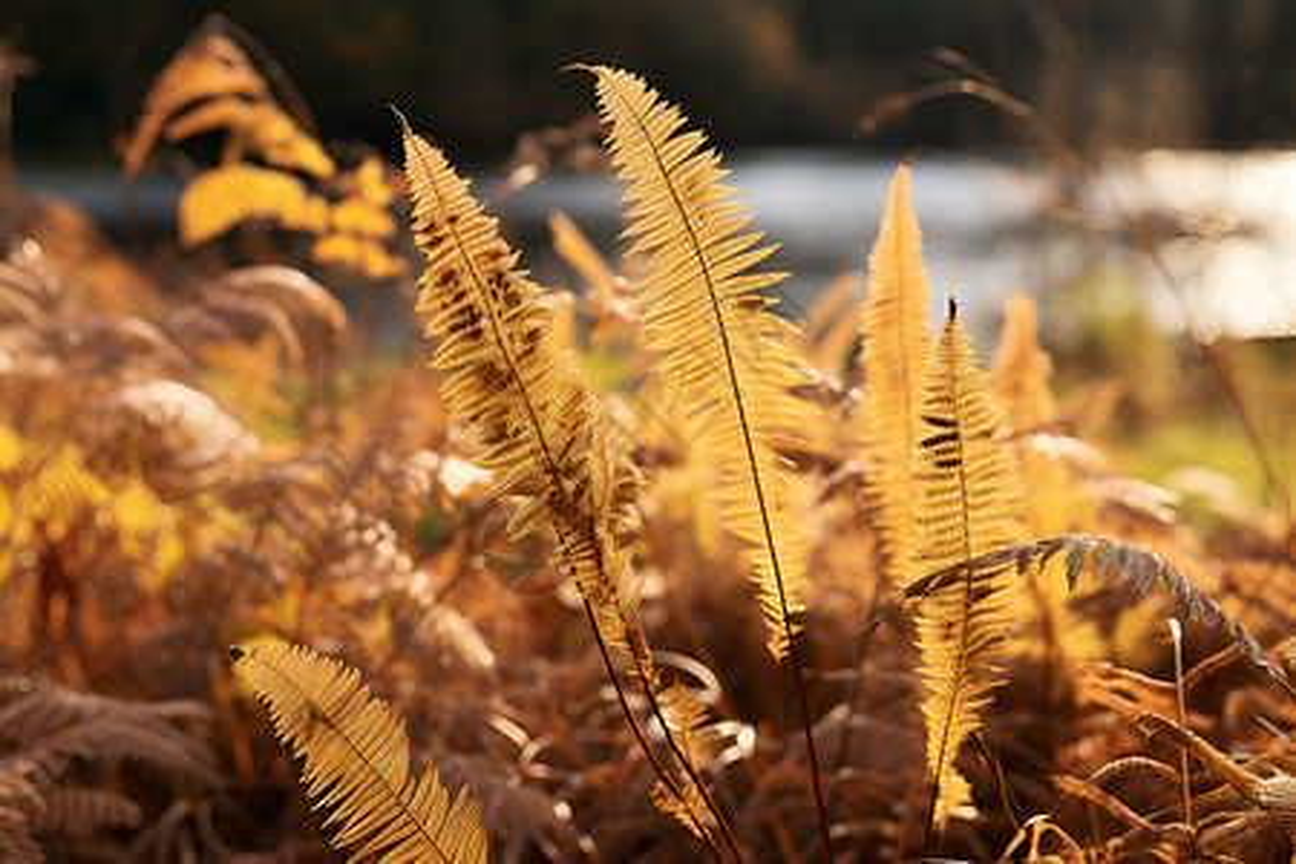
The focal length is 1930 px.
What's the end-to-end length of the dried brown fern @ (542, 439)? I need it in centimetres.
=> ~39.7 cm
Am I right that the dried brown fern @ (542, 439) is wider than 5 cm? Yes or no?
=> yes
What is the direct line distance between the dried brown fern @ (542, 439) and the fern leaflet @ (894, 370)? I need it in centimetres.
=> ~31.1 cm
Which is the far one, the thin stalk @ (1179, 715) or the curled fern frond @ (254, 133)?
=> the curled fern frond
